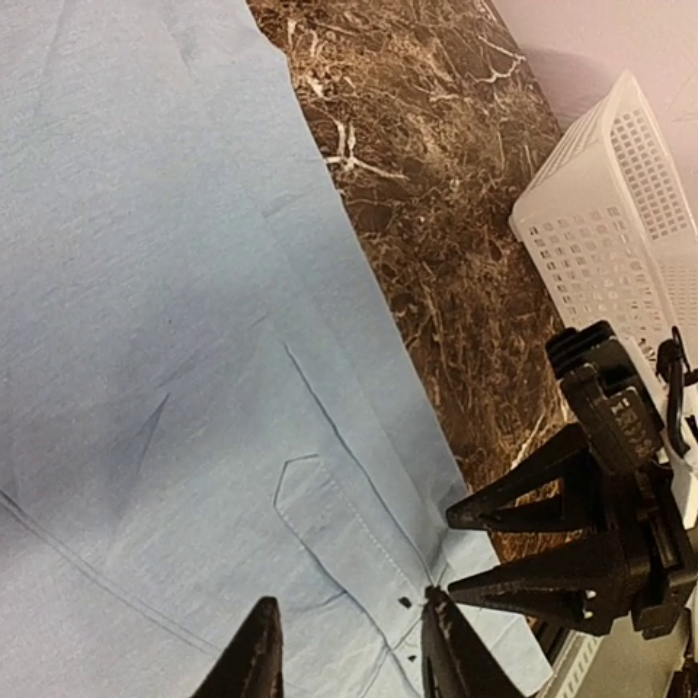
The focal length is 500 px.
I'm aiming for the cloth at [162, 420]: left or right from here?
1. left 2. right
1
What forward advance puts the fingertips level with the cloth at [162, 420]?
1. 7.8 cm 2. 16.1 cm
1
